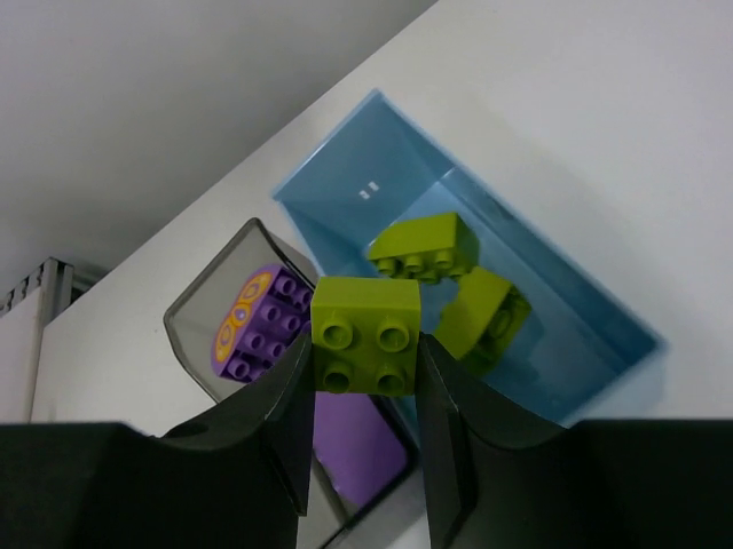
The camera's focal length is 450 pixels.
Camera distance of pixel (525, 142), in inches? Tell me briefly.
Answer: The estimated depth of pixel (525, 142) from the camera is 9.8 inches.
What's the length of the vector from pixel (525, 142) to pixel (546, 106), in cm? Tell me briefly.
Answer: A straight line from pixel (525, 142) to pixel (546, 106) would be 2.4 centimetres long.
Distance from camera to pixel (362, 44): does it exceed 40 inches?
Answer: no
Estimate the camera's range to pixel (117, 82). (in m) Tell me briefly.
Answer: The distance between the lens and pixel (117, 82) is 0.405 metres.
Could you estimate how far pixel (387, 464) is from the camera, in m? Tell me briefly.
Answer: The camera sees pixel (387, 464) at a depth of 0.176 metres.
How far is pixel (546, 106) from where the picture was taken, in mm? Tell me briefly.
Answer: In camera coordinates, pixel (546, 106) has a depth of 251 millimetres.
